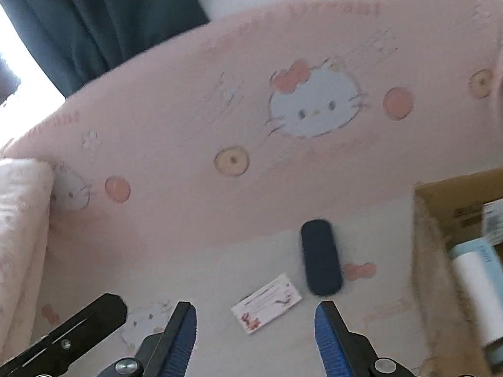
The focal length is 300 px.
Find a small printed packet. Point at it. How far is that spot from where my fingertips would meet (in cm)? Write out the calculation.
Where the fingertips would meet: pixel (255, 312), depth ≈ 12.9 cm
Small printed packet: pixel (264, 306), depth ≈ 50.8 cm
Ahead = object depth - fingertip depth = 50.8 - 12.9 = 37.9 cm
Right of the fingertips ≈ 1.9 cm
Down from the fingertips ≈ 9.5 cm
Distance = sqrt(ahead^2 + right^2 + down^2) = sqrt(37.9^2 + 1.9^2 + 9.5^2) = 39.1 cm
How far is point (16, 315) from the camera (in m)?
0.469
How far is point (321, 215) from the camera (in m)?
0.583
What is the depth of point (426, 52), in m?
0.418
